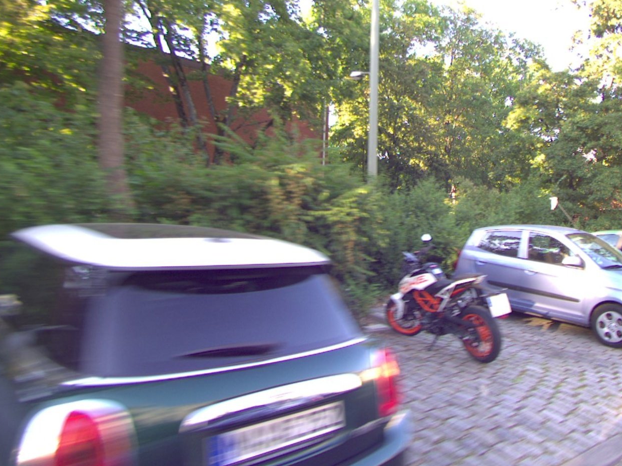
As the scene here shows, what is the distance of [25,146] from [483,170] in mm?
30603

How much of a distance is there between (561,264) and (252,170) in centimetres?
445

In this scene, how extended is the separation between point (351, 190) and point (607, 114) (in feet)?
36.3

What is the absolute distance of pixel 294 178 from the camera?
661 cm

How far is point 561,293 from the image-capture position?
21.9 ft

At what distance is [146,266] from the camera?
1.88 meters

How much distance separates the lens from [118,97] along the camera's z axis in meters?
5.56

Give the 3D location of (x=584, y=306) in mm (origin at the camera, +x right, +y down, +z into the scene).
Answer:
(3744, 972, 6423)

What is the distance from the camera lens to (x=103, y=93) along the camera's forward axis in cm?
549

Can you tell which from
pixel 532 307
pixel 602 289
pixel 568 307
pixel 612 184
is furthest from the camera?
pixel 612 184

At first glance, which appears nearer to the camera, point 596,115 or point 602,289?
point 602,289

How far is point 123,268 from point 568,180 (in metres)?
16.4

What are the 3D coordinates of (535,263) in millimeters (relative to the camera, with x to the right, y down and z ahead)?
(3302, 425, 6975)

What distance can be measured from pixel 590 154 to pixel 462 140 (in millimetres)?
15652

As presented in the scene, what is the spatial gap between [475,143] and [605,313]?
79.0 ft

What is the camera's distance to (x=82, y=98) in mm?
6086

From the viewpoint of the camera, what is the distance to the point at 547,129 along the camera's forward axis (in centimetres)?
1449

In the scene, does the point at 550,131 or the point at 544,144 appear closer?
the point at 550,131

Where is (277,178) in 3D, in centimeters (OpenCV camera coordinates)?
(-42, -71, 674)

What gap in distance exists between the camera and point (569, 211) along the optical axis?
14083 mm

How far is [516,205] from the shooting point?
1205cm

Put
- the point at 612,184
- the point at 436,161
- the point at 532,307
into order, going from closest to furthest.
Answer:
the point at 532,307, the point at 612,184, the point at 436,161

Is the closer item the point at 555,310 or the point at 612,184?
the point at 555,310
